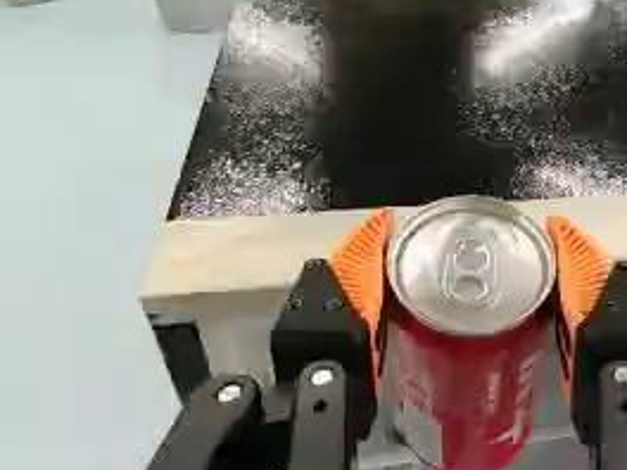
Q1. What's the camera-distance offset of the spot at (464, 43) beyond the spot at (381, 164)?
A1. 4.0 in

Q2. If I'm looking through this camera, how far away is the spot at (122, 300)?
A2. 54.1 in

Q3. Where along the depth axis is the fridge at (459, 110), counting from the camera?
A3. 15.8 in

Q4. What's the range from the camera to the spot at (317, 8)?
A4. 21.0 in

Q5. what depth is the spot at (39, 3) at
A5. 94.7 in

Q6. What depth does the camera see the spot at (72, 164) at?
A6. 67.3 in

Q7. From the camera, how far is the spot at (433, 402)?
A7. 7.9 in

